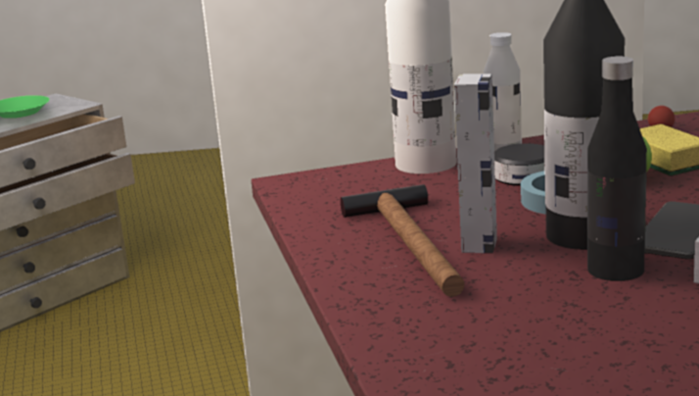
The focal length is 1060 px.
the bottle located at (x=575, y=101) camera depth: 1.14 meters
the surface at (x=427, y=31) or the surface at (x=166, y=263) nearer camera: The surface at (x=427, y=31)
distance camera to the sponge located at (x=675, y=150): 1.39 meters
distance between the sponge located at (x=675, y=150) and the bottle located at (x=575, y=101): 0.32 meters
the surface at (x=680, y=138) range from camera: 1.43 meters
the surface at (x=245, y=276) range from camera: 1.86 meters
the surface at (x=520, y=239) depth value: 1.24 meters
